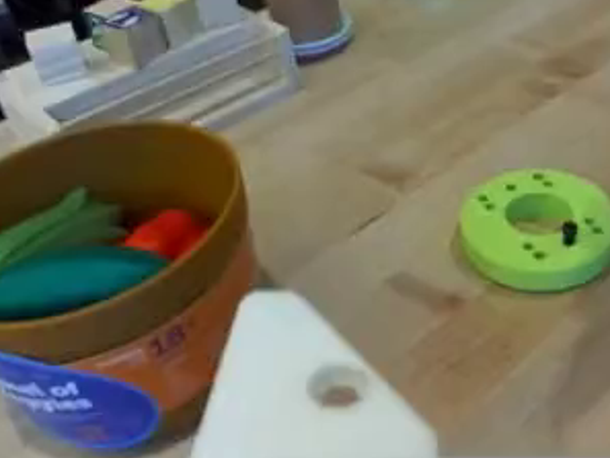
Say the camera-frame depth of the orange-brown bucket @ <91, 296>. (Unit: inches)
12.1 in
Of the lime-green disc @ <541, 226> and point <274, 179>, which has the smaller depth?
The lime-green disc @ <541, 226>
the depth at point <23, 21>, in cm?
280.3 cm
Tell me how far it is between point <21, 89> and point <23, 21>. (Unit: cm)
247.0 cm
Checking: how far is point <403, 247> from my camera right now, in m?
0.433 m
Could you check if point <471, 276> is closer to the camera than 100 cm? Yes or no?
Yes
